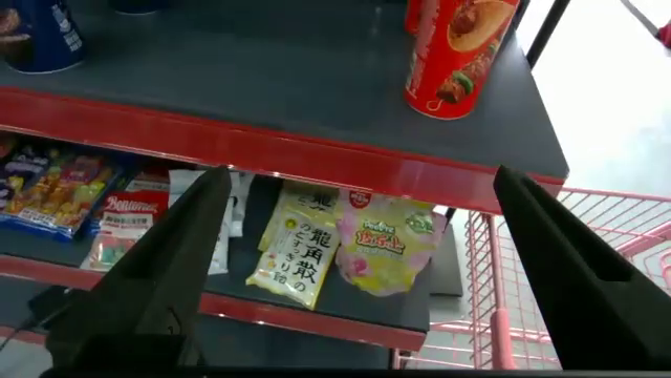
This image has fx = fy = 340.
Can you tell how far the point at column 213, row 332 is from the camera? I need it in centimetres.

That's 95.0 cm.

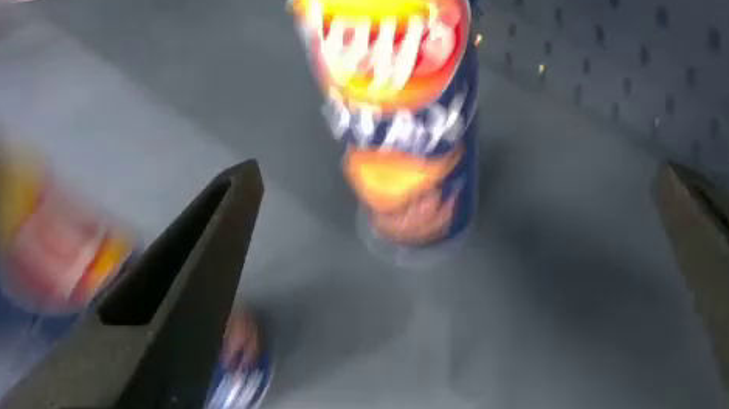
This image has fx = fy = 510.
Can you tell how far the point at column 619, row 313 is from the camera? I need it in centimetres.

That's 25.1 cm.

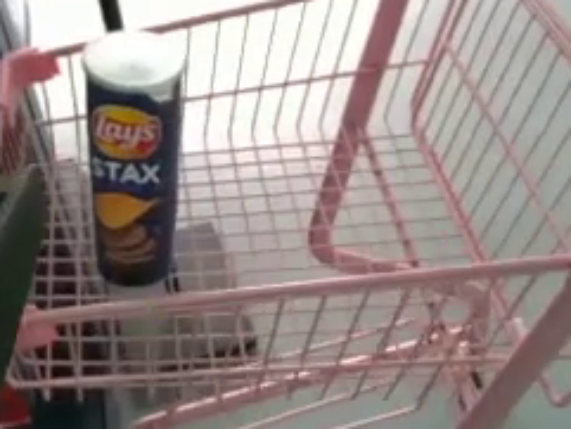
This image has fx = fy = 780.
Can you tell how far the point at column 3, row 88 is from the camera? I need it in centimetres.

That's 63.9 cm.

